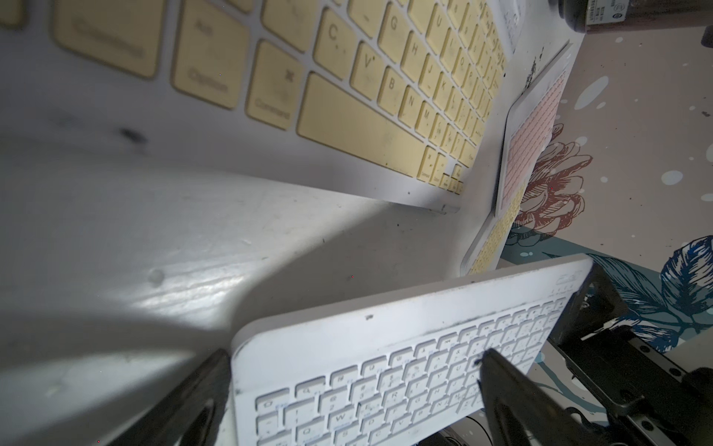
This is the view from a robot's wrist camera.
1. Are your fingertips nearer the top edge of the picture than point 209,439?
yes
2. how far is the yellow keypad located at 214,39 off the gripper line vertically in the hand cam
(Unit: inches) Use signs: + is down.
-3.8
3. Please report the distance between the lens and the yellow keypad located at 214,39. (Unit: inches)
2.2
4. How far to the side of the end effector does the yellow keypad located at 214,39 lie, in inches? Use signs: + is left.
+1.2
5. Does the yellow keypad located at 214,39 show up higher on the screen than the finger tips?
yes
